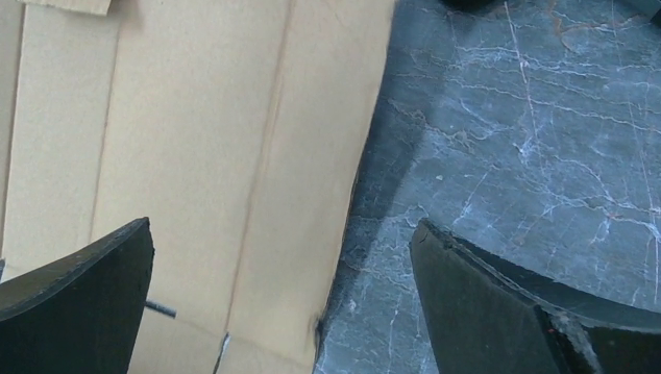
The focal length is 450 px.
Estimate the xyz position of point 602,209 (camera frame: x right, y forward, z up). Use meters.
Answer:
(0.115, 0.203, -0.010)

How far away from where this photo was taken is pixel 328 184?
0.681 feet

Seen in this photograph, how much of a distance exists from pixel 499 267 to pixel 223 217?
0.15 meters

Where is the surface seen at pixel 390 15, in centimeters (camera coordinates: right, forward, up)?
(2.4, 18.7, 7.1)

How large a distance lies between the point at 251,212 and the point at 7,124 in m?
0.17

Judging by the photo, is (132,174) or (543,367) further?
(132,174)

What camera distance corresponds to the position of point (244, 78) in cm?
21.1

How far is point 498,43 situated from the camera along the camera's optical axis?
0.23 m

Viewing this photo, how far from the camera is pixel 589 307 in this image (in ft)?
0.26

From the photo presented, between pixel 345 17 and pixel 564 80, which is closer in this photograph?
pixel 345 17

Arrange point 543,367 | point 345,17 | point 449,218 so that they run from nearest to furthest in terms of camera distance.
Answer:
point 543,367 < point 345,17 < point 449,218

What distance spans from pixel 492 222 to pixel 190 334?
16.0 cm

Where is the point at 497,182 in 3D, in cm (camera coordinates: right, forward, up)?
(7.6, 21.6, 0.2)

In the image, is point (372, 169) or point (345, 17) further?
point (372, 169)

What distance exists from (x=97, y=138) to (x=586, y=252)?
248mm

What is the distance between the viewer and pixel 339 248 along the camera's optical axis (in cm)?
21.1

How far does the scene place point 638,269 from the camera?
195 mm

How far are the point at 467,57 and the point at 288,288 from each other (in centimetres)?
14.6

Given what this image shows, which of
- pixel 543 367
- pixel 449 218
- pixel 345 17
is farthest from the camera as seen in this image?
pixel 449 218

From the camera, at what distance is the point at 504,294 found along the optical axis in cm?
9.0

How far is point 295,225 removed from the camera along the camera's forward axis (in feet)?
0.71

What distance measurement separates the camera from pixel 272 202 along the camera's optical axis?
21.7 centimetres

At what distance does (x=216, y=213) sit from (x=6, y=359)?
160 mm
